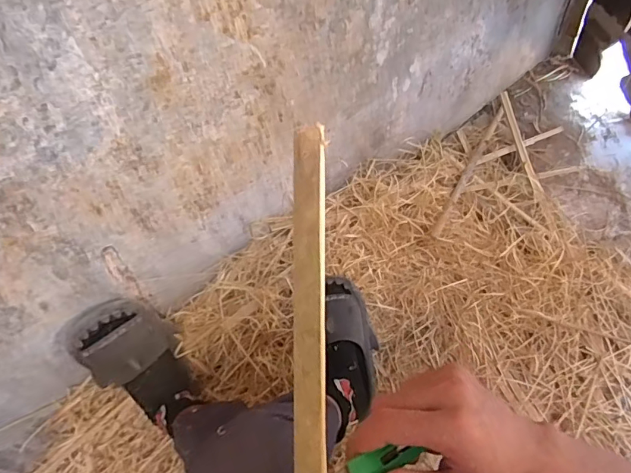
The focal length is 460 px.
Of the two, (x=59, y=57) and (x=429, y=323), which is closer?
(x=59, y=57)

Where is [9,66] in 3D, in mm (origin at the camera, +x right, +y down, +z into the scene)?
(-317, -182, 557)

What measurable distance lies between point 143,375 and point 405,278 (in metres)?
0.542

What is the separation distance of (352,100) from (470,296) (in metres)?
0.497

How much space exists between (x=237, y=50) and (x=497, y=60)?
0.903 metres

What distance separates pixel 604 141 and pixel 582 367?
0.776 m

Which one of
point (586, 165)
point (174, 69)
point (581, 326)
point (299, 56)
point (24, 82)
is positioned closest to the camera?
point (24, 82)

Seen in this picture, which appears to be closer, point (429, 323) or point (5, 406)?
point (5, 406)

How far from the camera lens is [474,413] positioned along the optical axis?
300mm

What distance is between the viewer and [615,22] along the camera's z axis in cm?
128.8

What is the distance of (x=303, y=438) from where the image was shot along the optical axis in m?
0.292

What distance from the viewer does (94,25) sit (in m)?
0.583

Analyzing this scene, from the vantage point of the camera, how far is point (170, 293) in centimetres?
93.3

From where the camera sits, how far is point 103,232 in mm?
765

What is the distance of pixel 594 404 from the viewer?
2.765 ft

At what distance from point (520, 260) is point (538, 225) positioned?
13.5cm

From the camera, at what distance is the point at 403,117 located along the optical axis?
44.49 inches

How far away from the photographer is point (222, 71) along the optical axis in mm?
726

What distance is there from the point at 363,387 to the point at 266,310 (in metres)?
0.244

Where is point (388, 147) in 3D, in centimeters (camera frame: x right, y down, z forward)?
(19.5, -22.8, 116.7)

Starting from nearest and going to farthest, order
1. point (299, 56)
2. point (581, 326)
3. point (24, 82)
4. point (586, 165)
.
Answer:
point (24, 82), point (299, 56), point (581, 326), point (586, 165)

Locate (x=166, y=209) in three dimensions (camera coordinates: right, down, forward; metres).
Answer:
(-0.235, -0.045, 0.818)

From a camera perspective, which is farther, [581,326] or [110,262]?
[581,326]
